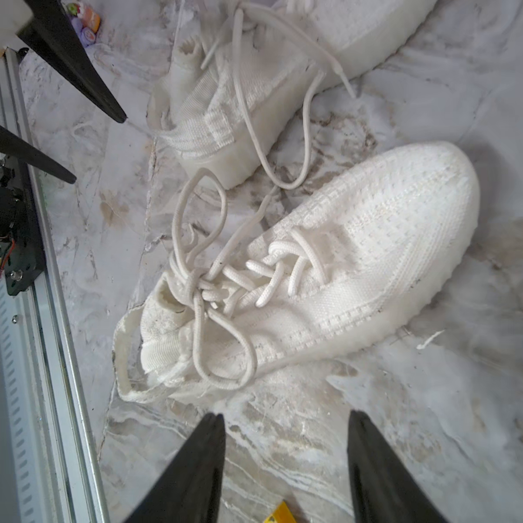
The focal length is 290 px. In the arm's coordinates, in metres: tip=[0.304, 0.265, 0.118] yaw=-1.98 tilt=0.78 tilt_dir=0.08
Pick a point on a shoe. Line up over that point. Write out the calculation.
Shoe: pixel (348, 266)
Going straight down, the gripper lands at: (354, 378)
Offset right in the picture: about 0.007 m (measured parallel to the ground, though from here the point appears left of the landing spot)
Offset up in the picture: about 0.060 m
Picture right, in the arm's axes = (cos(yaw), sin(yaw)) = (cos(-1.98), sin(-1.98)) = (-0.398, -0.917)
Picture up, in the arm's axes = (-sin(yaw), cos(yaw)) = (0.917, -0.398)
Move = offset right * picture right + offset up * picture up = 0.007 * (-0.398, -0.917) + 0.060 * (0.917, -0.398) = (0.052, -0.030) m
Target = tip + move = (0.304, 0.265) + (0.052, -0.030) = (0.356, 0.235) m
Distance to move = sqrt(0.052^2 + (-0.030)^2) = 0.060 m
Lined up already (within 0.02 m)? 0.060 >= 0.02, so no
